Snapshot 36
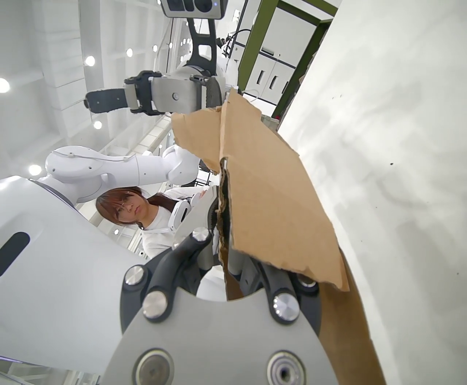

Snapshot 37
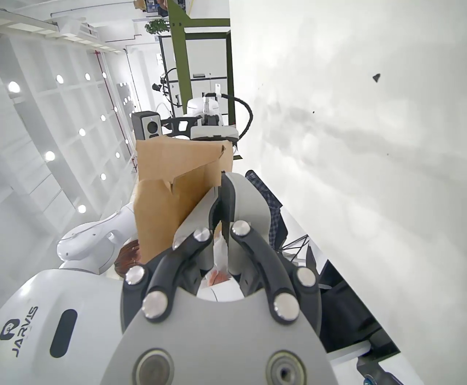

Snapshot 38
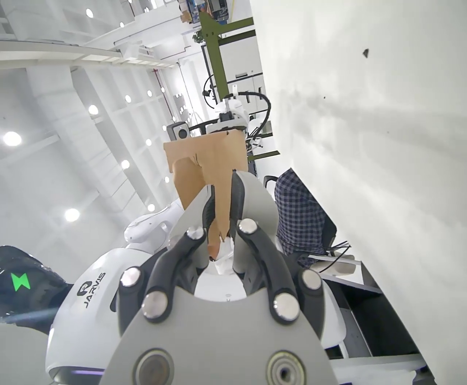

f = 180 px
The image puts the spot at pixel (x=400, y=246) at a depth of 6.4 inches.
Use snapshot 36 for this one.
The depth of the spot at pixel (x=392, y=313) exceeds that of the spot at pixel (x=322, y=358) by 4.0 inches.
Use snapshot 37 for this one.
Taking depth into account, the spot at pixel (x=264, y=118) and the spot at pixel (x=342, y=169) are 9.5 inches apart.
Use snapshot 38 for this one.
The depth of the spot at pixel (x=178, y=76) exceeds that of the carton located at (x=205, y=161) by 257.0 inches.
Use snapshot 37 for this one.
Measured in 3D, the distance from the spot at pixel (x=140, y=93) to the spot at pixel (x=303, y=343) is 308.1 inches.
